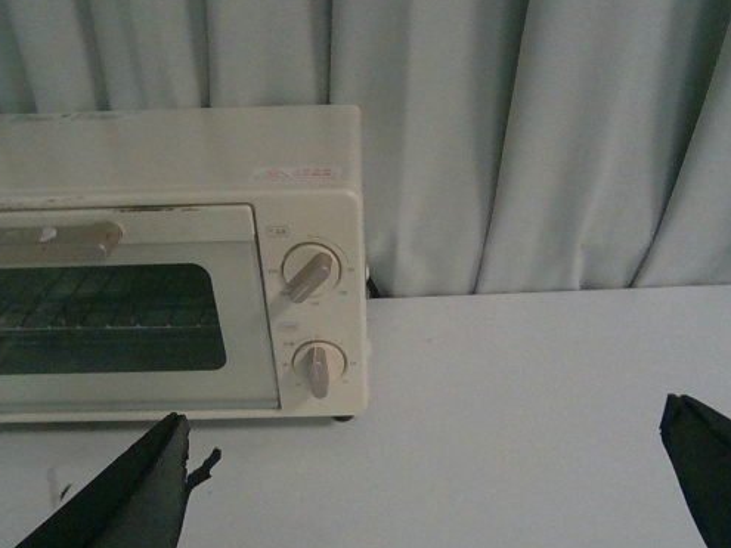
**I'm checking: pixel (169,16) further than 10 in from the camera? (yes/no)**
yes

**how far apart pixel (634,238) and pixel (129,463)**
23.8 in

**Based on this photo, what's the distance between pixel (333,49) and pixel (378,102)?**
2.3 in

